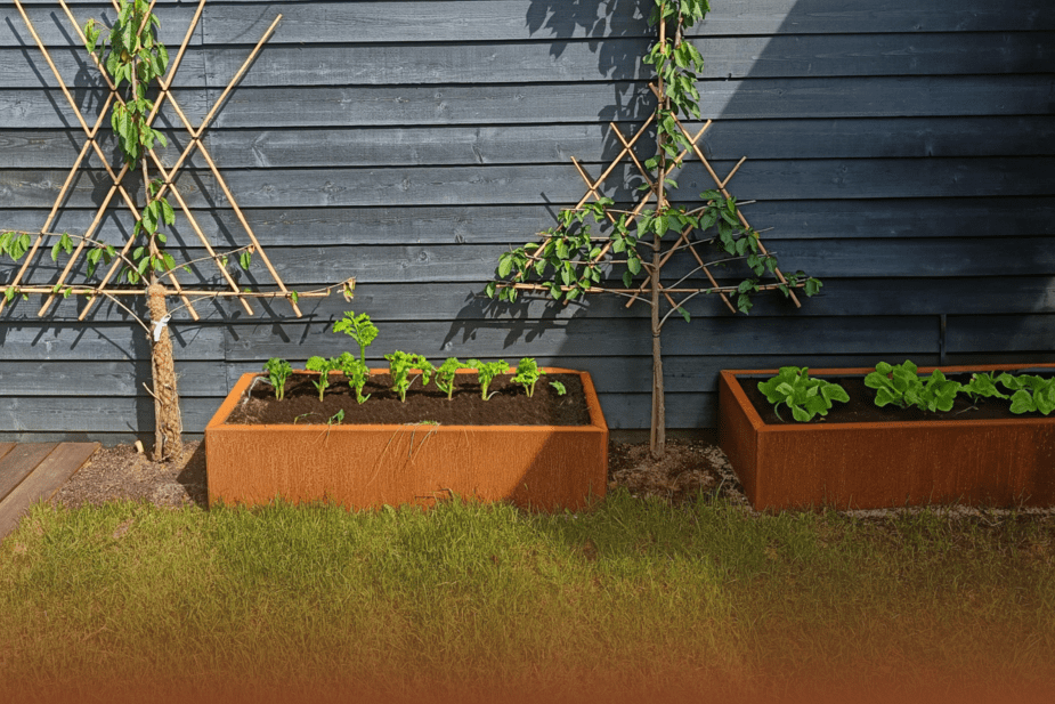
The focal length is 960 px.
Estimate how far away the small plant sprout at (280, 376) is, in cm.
361.2
